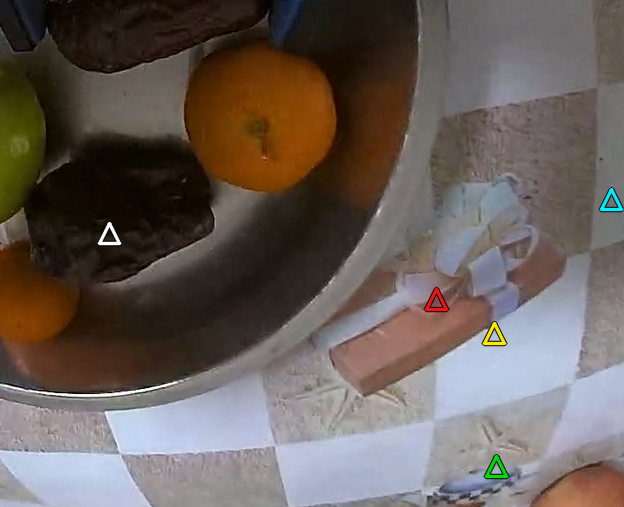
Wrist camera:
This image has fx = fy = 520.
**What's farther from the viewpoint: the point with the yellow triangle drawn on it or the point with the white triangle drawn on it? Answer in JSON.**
{"value": "point with the yellow triangle drawn on it"}

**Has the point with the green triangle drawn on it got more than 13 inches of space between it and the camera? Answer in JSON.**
{"value": false}

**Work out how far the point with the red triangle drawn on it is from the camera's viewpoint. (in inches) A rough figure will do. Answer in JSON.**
{"value_in": 7}

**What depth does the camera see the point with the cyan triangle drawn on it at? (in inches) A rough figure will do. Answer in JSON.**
{"value_in": 7}

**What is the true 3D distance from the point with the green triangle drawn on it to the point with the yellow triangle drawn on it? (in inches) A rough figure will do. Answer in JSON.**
{"value_in": 4}

